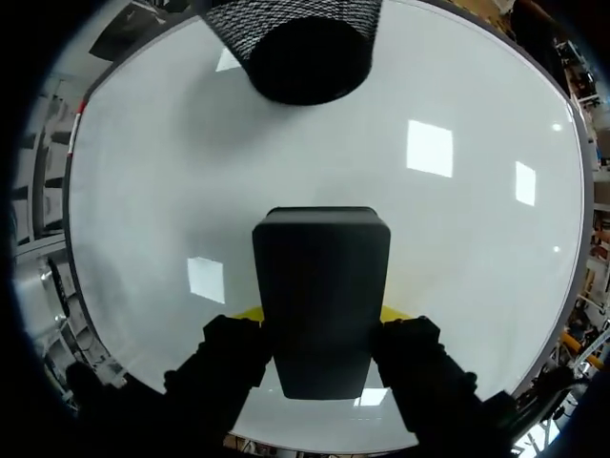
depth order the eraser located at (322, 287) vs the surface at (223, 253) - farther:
surface at (223, 253)
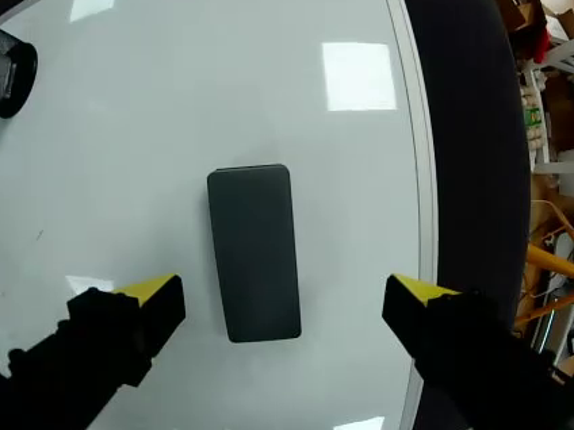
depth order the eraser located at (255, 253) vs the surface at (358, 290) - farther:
surface at (358, 290)
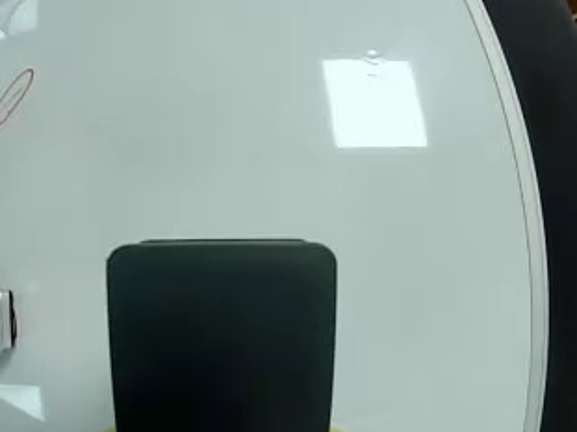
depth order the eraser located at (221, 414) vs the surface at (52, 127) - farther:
surface at (52, 127)
